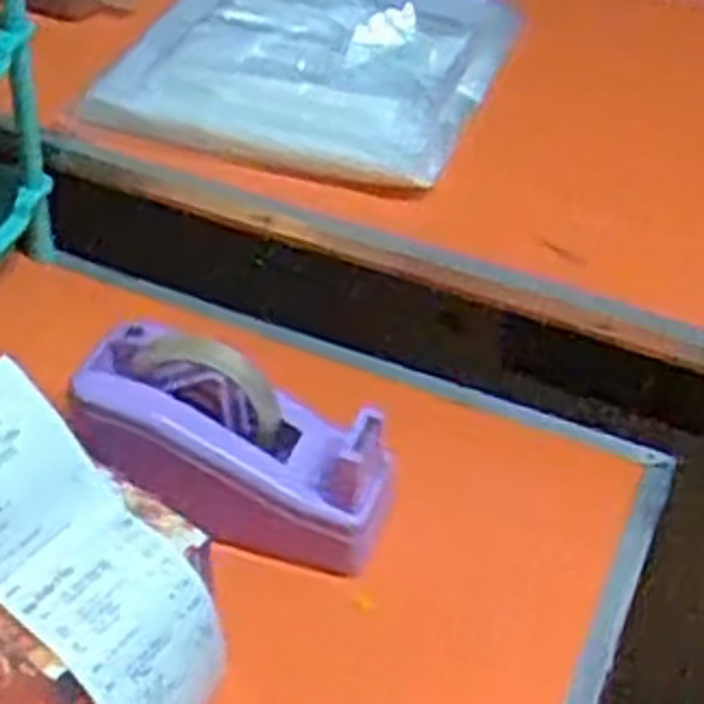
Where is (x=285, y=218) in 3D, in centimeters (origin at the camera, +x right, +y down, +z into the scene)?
(-4.7, -9.5, 90.5)

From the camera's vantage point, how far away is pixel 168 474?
0.77 metres

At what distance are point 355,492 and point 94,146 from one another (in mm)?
346

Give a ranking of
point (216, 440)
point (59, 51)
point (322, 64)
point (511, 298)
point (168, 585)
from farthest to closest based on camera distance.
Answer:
point (59, 51) > point (322, 64) > point (511, 298) > point (216, 440) > point (168, 585)

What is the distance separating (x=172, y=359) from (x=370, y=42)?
0.34 m

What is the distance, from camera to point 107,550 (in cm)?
63.4

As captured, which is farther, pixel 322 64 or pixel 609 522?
pixel 322 64

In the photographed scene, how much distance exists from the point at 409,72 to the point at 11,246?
333mm

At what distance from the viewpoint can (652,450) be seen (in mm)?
863

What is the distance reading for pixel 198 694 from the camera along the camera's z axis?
63.5cm

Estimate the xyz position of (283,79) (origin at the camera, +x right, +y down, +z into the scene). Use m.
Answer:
(-0.052, -0.206, 0.953)

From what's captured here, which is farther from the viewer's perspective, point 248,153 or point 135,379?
point 248,153

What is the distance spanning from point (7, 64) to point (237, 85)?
17.8cm

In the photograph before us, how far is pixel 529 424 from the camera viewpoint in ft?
2.88

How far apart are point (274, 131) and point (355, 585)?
13.34 inches

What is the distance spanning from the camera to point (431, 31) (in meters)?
1.02

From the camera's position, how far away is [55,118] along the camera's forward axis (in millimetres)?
936

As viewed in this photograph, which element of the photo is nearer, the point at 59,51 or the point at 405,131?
the point at 405,131

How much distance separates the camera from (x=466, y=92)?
1012 mm

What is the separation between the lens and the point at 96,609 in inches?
24.32

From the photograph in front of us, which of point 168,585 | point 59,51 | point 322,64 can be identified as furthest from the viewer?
point 59,51

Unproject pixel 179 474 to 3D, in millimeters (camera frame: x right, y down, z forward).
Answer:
(-103, 73, 765)

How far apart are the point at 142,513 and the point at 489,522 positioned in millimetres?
285
